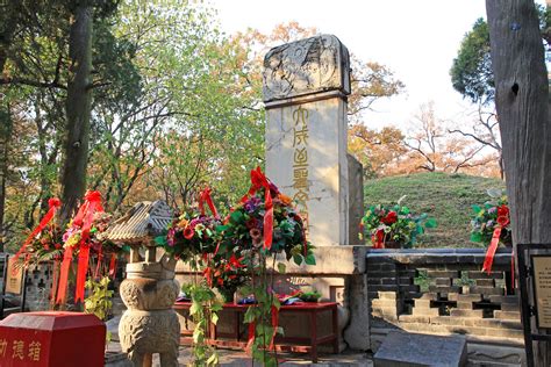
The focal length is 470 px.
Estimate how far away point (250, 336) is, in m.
3.556
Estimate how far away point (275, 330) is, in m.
3.272
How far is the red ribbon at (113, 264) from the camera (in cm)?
504.3
